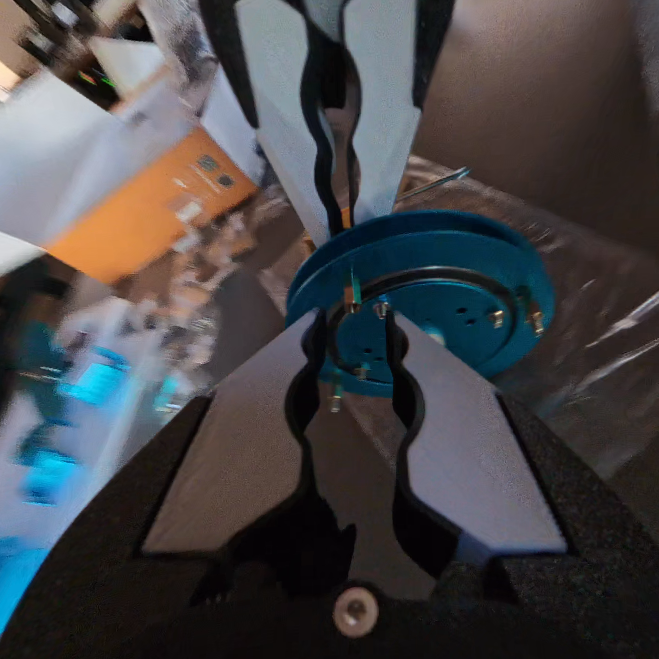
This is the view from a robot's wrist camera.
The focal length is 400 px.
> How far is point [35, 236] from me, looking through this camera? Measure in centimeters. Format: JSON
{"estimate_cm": 57.8}
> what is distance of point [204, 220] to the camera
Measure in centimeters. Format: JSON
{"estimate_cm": 49.9}
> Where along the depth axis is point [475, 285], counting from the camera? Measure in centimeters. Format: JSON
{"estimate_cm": 14.9}
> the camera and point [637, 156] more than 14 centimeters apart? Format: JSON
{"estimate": true}
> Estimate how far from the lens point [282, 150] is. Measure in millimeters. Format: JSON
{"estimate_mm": 159}
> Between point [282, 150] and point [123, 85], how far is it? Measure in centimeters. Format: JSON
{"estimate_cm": 315.7}
